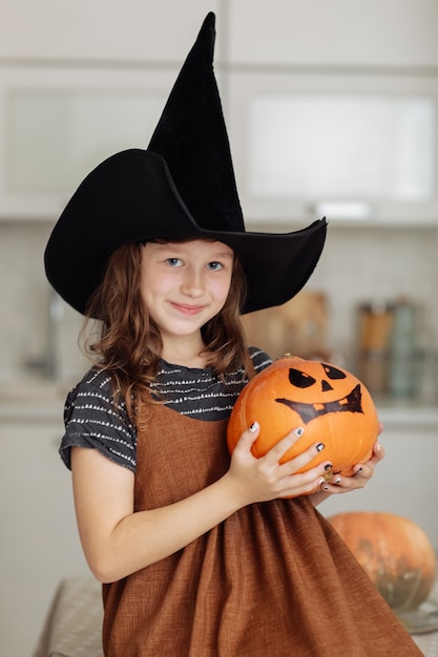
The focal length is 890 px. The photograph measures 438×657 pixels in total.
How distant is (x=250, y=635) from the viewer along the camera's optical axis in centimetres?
111

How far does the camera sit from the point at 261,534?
1.19 m

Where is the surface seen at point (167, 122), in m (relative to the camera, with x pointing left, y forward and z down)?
(0.07, 1.21, -0.28)

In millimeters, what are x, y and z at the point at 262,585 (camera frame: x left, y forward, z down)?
(-56, 1153, 332)

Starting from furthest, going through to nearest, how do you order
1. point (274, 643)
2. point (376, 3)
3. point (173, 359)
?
point (376, 3)
point (173, 359)
point (274, 643)

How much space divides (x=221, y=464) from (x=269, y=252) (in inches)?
12.5

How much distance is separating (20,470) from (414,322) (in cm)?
152

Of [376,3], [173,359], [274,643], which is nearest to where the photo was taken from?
[274,643]

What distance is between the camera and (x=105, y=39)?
2.91 metres

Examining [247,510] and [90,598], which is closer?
[247,510]

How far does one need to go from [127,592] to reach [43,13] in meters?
2.25

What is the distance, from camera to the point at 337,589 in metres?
1.11

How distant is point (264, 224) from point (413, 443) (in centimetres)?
100

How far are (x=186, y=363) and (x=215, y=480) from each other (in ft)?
0.67

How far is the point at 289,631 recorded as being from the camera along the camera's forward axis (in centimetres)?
109

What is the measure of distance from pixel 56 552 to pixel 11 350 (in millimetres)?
883

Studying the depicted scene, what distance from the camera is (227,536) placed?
3.90ft

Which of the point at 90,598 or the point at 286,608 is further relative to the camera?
the point at 90,598

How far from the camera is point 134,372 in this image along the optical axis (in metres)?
1.27

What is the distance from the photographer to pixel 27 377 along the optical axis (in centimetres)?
340

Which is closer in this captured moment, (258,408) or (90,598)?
(258,408)

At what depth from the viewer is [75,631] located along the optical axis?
140 centimetres

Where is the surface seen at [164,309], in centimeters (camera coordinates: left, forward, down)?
(8, 127, -3)
